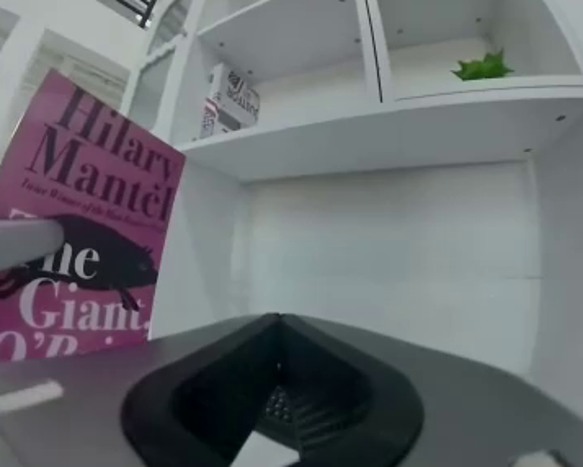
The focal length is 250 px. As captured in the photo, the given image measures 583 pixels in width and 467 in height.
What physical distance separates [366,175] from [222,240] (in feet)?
1.24

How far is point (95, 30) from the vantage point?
3.710 feet

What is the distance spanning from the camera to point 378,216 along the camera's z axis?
0.52m

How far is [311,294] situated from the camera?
1.927 ft

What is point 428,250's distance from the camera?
1.544ft

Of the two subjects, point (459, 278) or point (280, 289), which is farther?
point (280, 289)

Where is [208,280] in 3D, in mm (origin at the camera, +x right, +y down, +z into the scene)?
(-192, 111, 559)

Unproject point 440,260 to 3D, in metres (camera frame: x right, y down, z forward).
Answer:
(0.298, 0.061, 0.460)

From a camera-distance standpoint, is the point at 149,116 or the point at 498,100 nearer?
the point at 498,100

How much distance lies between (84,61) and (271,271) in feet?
7.14

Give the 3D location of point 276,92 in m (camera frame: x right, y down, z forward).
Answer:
(-0.041, -0.404, 0.632)

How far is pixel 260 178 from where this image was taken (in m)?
0.63

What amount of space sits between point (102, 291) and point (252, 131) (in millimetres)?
296

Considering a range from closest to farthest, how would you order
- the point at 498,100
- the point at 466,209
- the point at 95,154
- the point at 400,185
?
the point at 95,154, the point at 498,100, the point at 466,209, the point at 400,185

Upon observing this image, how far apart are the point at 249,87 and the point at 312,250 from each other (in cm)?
47.8

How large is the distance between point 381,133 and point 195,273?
1.511ft

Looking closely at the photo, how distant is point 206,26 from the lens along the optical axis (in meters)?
0.48

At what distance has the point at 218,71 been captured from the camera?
1.671 ft

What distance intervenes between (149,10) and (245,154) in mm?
2582

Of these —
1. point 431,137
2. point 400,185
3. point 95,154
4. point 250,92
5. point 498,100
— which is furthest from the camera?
point 250,92

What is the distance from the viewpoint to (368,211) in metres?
0.53

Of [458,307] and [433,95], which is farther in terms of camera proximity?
[458,307]

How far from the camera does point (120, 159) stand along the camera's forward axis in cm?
18.3
